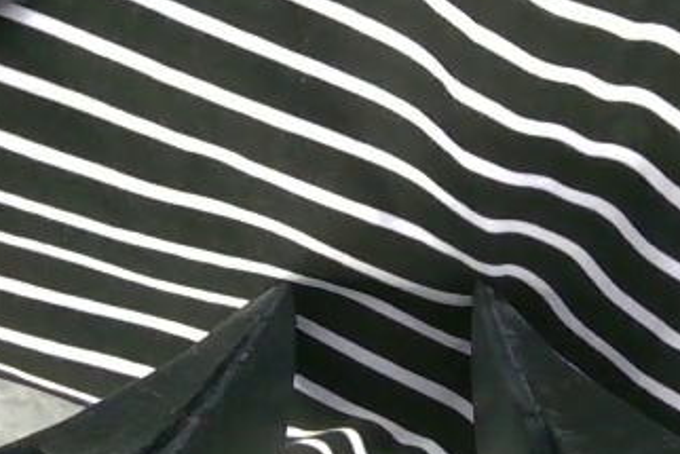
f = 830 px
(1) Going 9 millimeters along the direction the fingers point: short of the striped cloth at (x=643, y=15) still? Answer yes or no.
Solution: yes
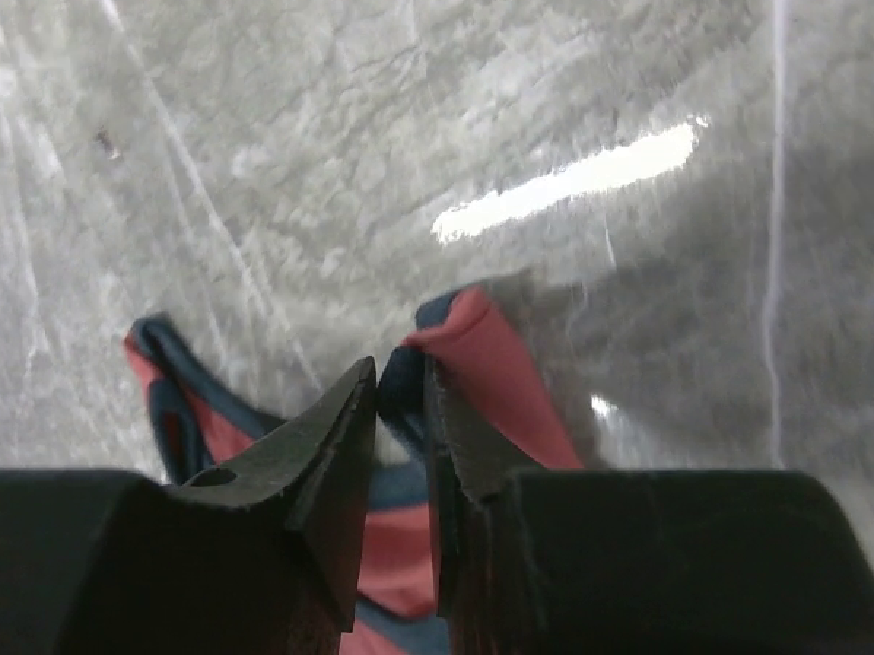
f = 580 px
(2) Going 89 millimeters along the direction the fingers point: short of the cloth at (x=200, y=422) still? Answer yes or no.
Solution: no
